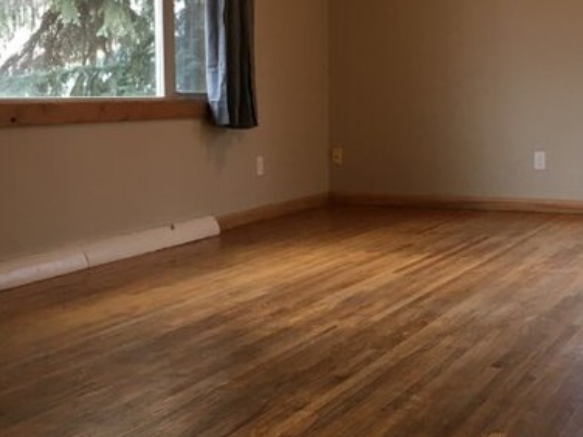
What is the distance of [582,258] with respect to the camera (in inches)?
177

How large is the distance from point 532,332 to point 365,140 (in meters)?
3.84

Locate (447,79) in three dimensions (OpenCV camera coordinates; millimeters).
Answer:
(1085, -966, 6523)

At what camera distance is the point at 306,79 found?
6587 millimetres

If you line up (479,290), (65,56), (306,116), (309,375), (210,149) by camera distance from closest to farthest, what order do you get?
(309,375) → (479,290) → (65,56) → (210,149) → (306,116)

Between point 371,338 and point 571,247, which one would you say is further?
point 571,247

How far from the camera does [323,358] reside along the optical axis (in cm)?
286

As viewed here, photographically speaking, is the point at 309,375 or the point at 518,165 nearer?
the point at 309,375

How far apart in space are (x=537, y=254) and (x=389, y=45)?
2.55 metres

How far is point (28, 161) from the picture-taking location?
167 inches

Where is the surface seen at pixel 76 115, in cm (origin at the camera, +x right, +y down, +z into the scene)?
(-100, -48, 449)

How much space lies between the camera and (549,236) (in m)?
5.22

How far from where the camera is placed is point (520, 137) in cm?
633

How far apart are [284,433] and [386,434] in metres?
0.24

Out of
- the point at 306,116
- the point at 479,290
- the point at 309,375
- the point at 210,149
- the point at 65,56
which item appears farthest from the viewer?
the point at 306,116

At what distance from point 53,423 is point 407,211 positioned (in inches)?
172

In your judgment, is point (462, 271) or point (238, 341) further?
point (462, 271)

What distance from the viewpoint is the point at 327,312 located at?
136 inches

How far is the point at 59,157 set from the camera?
14.5 feet

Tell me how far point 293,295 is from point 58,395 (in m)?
1.36

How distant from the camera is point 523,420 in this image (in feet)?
7.50

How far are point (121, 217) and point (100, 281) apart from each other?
2.35 ft

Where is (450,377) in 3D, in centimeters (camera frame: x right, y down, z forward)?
(44, 44, 264)
